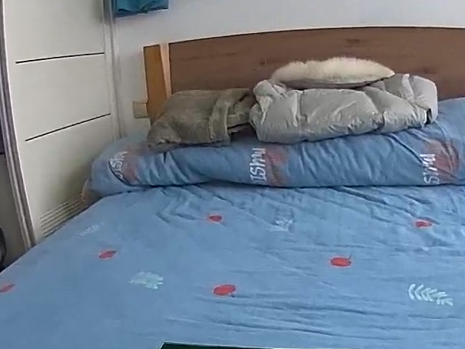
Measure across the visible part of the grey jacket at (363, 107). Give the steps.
True size ≈ 61.6 cm
Edges: (250, 113), (437, 104)
Apparent size = sqrt((437 - 250)^2 + (113 - 104)^2) = 187 px
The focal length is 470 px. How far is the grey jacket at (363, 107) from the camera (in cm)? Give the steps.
Depth = focal length * true size / apparent size = 470 * 61.6 / 187 = 154.8 cm
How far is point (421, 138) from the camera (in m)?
1.457
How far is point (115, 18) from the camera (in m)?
1.942
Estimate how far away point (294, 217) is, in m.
1.260
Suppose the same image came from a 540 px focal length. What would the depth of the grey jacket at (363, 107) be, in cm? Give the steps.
Depth = focal length * true size / apparent size = 540 * 61.6 / 187 = 177.9 cm
